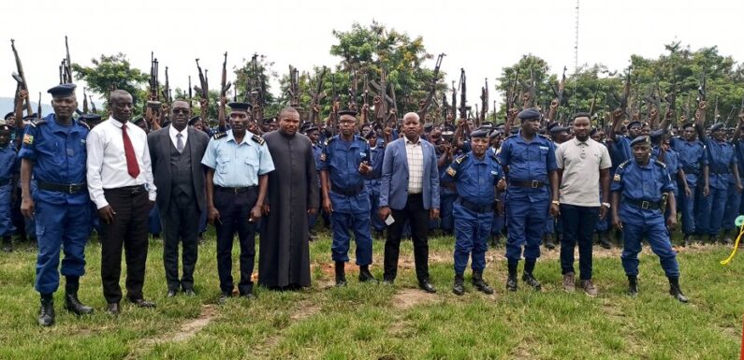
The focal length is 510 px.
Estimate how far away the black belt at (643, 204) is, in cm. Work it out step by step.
Edge pixels: (626, 202), (661, 205)
Physical span: about 38.5 cm
Span in the image = sqrt((661 - 626)^2 + (205 - 202)^2) = 35 px
Depth = focal length * physical span / span in the image = 510 * 38.5 / 35 = 561.0 cm
